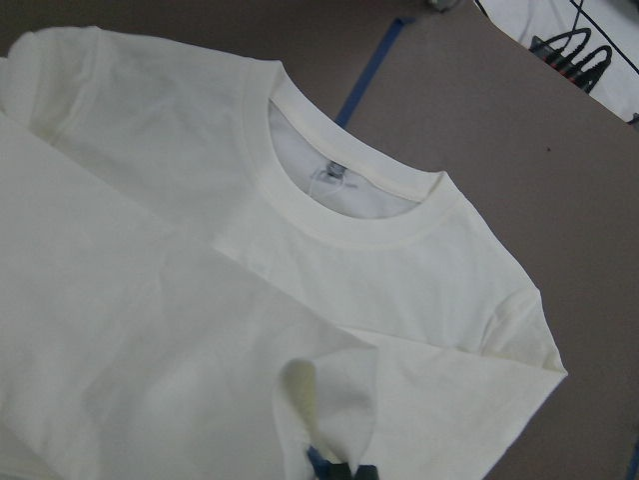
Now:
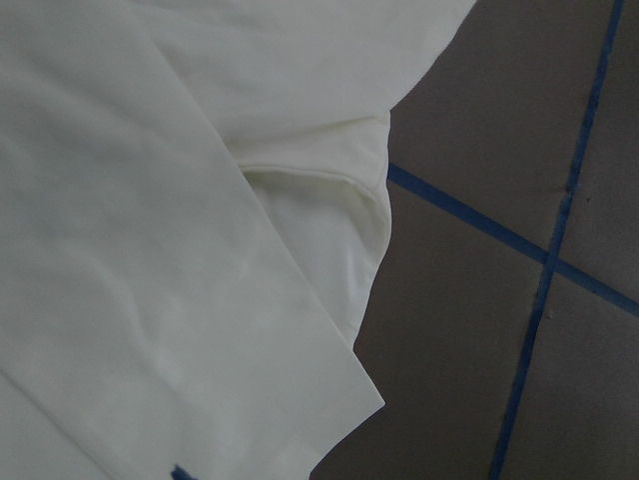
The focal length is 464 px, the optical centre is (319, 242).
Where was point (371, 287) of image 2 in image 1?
out of view
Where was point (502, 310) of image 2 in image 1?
out of view
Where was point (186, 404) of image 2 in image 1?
out of view
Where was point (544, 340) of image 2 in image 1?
out of view
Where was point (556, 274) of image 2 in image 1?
out of view
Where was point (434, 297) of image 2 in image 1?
out of view
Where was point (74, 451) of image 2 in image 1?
out of view
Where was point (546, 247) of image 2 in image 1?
out of view
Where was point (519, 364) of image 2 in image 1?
out of view
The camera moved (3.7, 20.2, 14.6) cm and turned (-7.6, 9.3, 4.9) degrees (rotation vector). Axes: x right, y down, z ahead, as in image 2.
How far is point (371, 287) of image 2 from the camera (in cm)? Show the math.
Same point in image 1: out of view, so can't triangulate
Depth by eye ≈ 26.4 cm
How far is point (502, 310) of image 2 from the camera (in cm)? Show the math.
Same point in image 1: out of view, so can't triangulate
Depth by eye ≈ 30.7 cm
